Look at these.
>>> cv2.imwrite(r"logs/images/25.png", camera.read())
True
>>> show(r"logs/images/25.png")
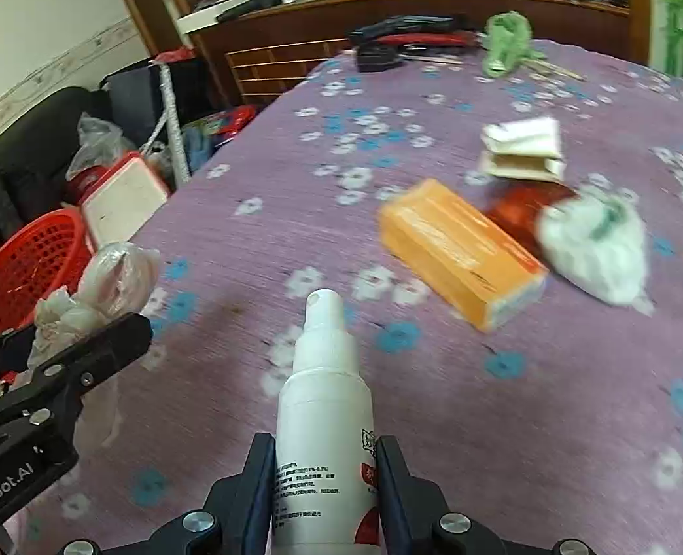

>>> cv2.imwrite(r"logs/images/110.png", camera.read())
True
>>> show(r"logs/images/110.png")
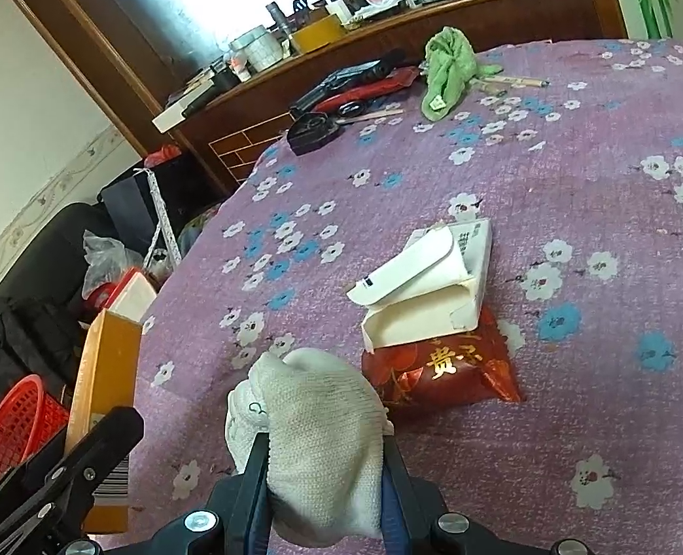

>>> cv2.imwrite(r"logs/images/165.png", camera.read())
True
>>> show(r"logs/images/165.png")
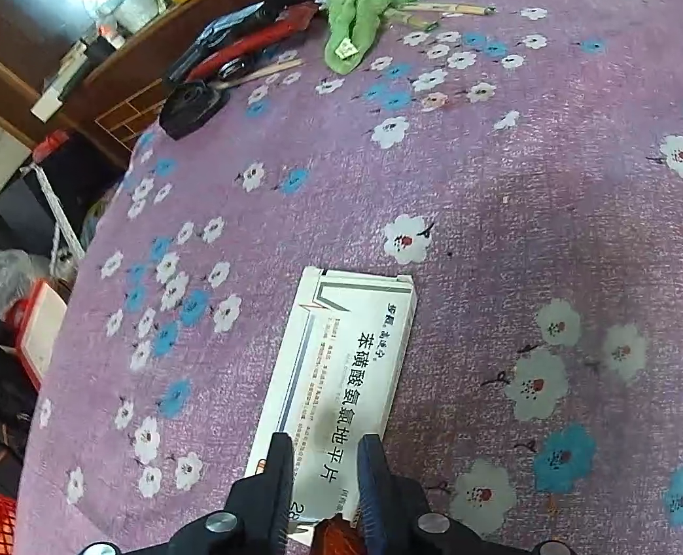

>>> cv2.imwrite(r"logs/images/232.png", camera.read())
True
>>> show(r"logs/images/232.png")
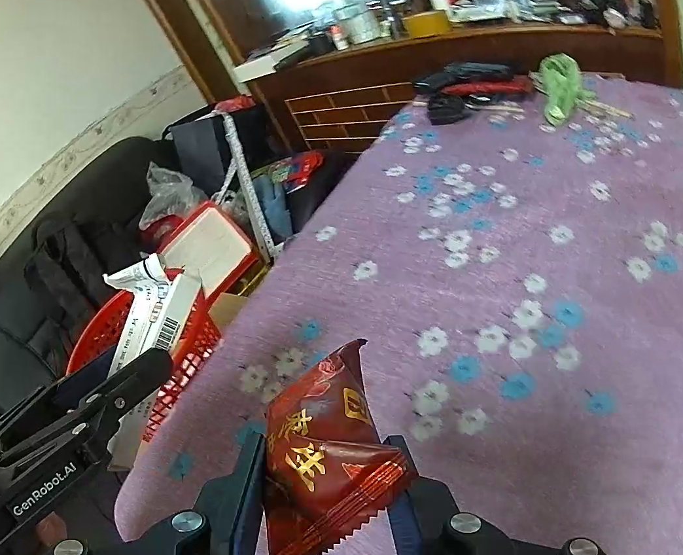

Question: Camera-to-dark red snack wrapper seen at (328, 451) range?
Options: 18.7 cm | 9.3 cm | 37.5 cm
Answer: 9.3 cm

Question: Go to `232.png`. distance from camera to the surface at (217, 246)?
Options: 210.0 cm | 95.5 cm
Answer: 95.5 cm

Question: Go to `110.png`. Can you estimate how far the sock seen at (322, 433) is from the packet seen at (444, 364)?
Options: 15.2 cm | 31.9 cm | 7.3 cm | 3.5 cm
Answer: 7.3 cm

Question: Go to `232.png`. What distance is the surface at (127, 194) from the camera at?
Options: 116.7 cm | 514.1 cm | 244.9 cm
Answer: 116.7 cm

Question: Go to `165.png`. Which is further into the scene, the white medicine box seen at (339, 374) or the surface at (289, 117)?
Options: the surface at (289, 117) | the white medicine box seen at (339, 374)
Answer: the surface at (289, 117)

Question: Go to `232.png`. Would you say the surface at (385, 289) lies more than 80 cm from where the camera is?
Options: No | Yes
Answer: No

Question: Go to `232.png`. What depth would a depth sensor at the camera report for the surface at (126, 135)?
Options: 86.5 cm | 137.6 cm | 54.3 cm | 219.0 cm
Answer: 137.6 cm

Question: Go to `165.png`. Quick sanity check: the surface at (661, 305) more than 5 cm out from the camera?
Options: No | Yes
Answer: Yes

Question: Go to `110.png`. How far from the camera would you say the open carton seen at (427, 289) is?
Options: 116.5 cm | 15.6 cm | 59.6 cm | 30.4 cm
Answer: 15.6 cm

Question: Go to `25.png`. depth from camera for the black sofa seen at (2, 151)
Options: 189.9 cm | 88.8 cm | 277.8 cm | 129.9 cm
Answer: 88.8 cm

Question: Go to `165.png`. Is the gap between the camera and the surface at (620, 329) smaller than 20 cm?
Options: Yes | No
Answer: Yes

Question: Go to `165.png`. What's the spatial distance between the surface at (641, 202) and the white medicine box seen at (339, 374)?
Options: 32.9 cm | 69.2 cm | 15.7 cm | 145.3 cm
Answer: 15.7 cm

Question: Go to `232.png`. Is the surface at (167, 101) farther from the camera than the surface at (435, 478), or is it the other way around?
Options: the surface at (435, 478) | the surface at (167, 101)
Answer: the surface at (167, 101)

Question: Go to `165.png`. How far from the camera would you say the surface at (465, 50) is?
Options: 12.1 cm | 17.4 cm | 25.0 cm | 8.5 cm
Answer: 25.0 cm

